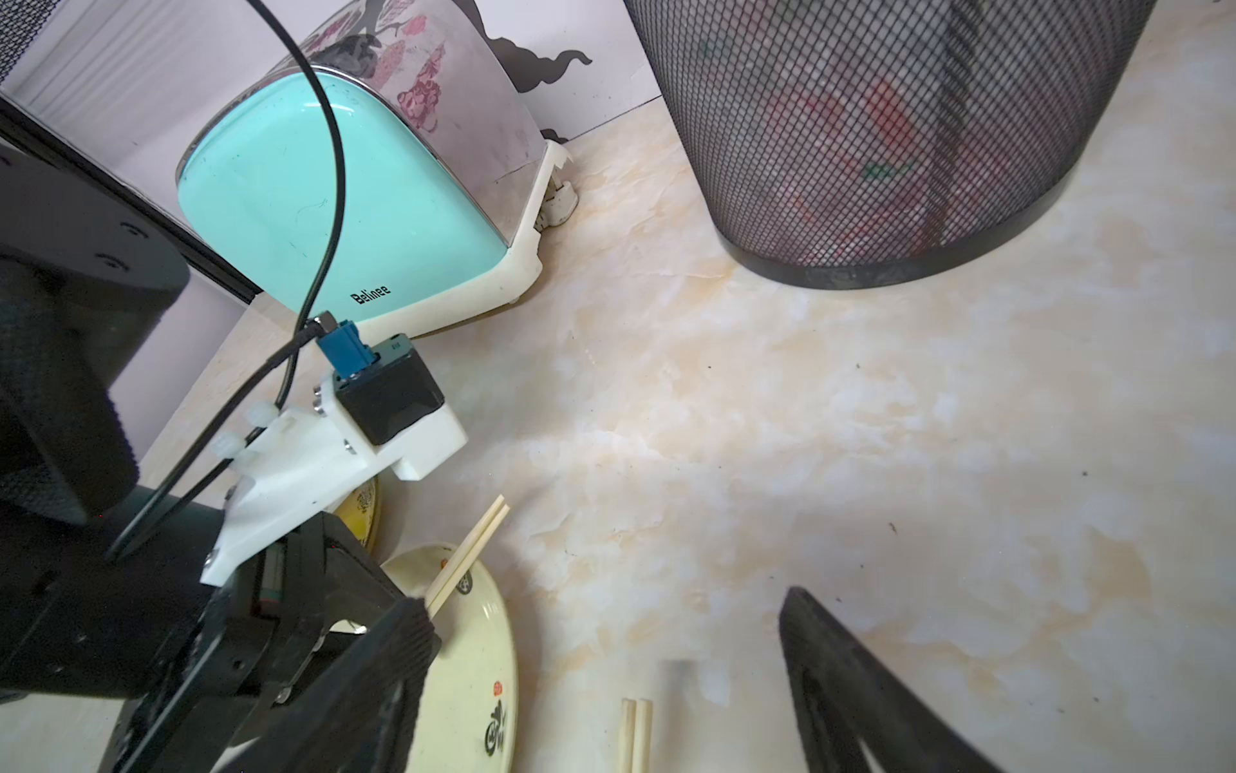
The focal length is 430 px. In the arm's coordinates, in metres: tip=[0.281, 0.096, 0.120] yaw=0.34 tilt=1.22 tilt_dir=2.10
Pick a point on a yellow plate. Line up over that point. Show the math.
Yellow plate: pixel (470, 701)
Where the gripper would land: (730, 687)
Gap right in the image ~ -0.122 m
Gap up in the image ~ 0.000 m
Image right, in the arm's axes = (cos(yaw), sin(yaw)) = (cos(0.34), sin(0.34)) = (0.943, 0.333)
Image up, in the arm's axes = (-sin(yaw), cos(yaw)) = (-0.333, 0.943)
Move = gap right * image right + gap up * image up = -0.122 * (0.943, 0.333) + 0.000 * (-0.333, 0.943) = (-0.115, -0.041) m
New position = tip + move = (0.281, 0.096) + (-0.115, -0.041) = (0.166, 0.055) m
Distance to move = sqrt((-0.115)**2 + (-0.041)**2) = 0.122 m
Lined up before moving (within 0.02 m)? 0.122 >= 0.02, so no
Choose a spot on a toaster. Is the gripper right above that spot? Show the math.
Toaster: pixel (452, 162)
Where the gripper would land: (730, 687)
Gap right in the image ~ -0.109 m
Gap up in the image ~ 0.273 m
Image right, in the arm's axes = (cos(yaw), sin(yaw)) = (cos(0.34), sin(0.34)) = (0.943, 0.333)
Image up, in the arm's axes = (-sin(yaw), cos(yaw)) = (-0.333, 0.943)
Move = gap right * image right + gap up * image up = -0.109 * (0.943, 0.333) + 0.273 * (-0.333, 0.943) = (-0.194, 0.221) m
New position = tip + move = (0.281, 0.096) + (-0.194, 0.221) = (0.087, 0.317) m
Distance to move = sqrt((-0.194)**2 + 0.221**2) = 0.294 m
Lined up (within 0.02 m)? 0.294 >= 0.02, so no
